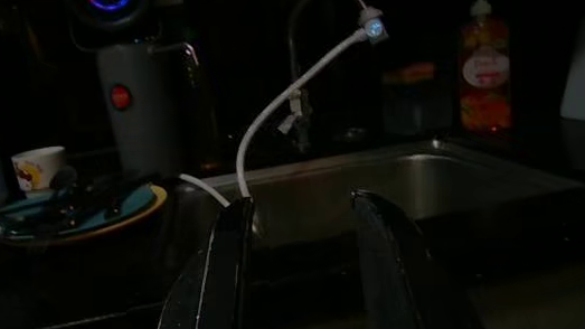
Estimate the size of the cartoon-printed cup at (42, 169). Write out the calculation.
Real size ≈ 7.1 cm
Endpoints: (36, 149), (48, 187)
Size in the image = √((48 − 36)² + (187 − 149)²) = 40 px
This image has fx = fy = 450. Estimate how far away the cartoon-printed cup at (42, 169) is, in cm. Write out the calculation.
Distance from the camera = focal length × real size / size in the image = 450 × 7.1 / 40 = 79.9 cm
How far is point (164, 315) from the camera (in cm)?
7.2
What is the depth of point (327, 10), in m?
0.935
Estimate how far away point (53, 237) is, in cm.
52.3
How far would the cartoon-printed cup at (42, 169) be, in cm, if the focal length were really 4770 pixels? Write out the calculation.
Distance from the camera = focal length × real size / size in the image = 4770 × 7.1 / 40 = 846.7 cm
